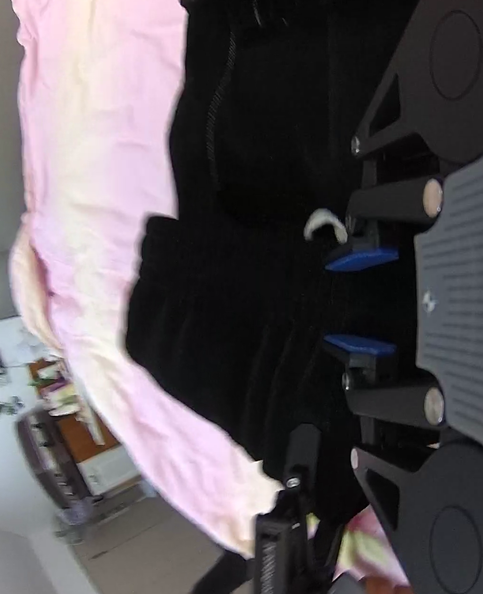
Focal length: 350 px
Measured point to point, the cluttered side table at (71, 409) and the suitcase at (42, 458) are 36.1 cm apart.
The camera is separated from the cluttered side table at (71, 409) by 144.6 cm.
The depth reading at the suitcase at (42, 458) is 143.9 cm.
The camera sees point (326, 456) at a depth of 18.4 cm.
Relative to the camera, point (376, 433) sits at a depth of 8.0 cm.
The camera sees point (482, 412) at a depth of 4.2 cm.
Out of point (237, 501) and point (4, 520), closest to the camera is point (237, 501).
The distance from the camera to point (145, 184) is 34.8 cm.
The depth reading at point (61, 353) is 93.1 cm.
